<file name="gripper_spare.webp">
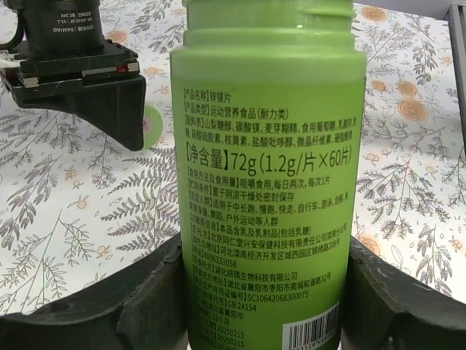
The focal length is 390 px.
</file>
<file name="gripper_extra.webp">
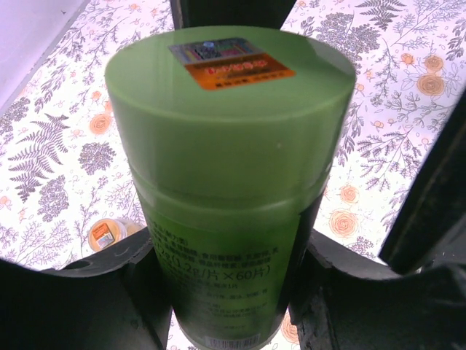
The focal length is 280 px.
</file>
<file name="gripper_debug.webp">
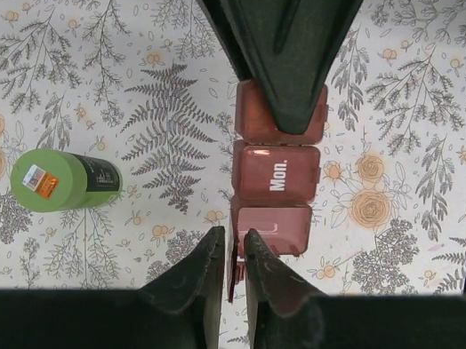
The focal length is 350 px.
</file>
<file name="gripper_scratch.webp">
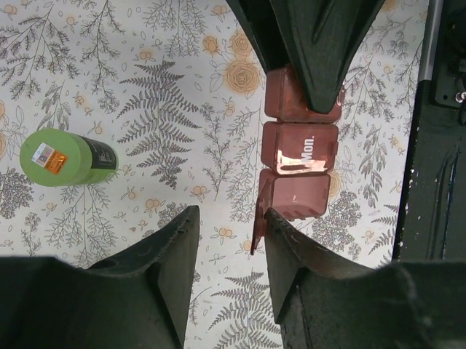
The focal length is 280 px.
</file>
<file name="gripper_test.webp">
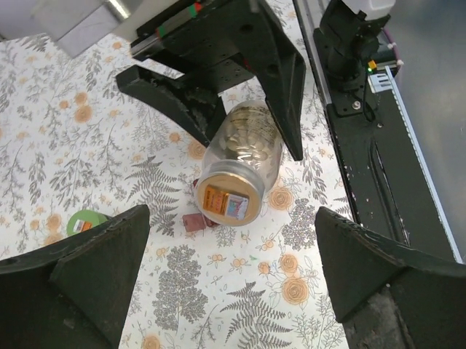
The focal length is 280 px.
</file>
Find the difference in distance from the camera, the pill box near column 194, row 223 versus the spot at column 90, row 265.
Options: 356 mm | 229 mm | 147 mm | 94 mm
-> 356 mm
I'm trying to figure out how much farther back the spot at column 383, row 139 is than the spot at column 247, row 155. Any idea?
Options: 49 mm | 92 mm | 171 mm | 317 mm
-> 317 mm
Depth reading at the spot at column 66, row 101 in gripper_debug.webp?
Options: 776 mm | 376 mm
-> 376 mm
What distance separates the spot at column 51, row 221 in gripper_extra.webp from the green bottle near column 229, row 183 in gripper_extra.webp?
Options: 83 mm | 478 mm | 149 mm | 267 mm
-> 478 mm
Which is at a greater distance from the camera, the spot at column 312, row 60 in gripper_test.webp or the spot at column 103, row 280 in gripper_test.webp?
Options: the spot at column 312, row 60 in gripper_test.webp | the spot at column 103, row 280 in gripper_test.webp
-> the spot at column 312, row 60 in gripper_test.webp
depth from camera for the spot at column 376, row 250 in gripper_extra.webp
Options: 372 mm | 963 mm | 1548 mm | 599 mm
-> 372 mm
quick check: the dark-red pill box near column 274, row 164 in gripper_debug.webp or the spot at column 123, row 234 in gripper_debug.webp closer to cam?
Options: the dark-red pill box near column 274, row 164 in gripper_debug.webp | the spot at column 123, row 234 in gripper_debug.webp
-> the dark-red pill box near column 274, row 164 in gripper_debug.webp
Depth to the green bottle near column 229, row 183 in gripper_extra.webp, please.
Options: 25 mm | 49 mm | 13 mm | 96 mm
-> 49 mm
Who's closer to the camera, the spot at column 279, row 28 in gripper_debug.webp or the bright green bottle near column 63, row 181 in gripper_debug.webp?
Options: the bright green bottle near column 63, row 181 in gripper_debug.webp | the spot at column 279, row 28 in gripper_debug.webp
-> the spot at column 279, row 28 in gripper_debug.webp
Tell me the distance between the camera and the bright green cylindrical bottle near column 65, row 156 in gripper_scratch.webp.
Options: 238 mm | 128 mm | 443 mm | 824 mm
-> 238 mm
